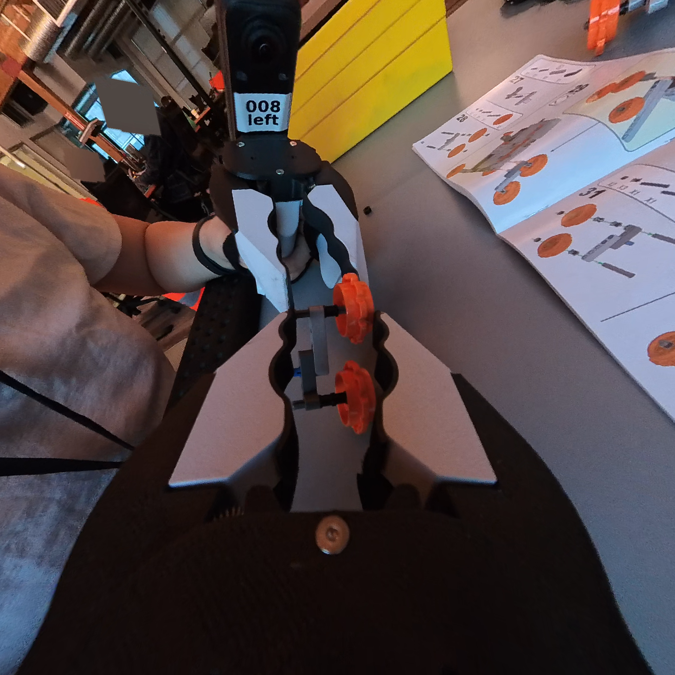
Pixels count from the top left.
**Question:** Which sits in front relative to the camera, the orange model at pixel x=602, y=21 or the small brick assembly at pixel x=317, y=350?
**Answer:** small brick assembly

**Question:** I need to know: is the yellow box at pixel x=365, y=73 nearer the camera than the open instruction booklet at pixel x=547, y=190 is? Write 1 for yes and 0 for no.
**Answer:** 0

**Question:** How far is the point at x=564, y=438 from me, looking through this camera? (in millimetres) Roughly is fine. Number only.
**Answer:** 113

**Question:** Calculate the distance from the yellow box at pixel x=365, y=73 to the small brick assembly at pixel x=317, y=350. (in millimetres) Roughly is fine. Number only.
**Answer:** 362

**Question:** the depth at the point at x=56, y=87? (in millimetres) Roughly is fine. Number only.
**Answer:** 4812

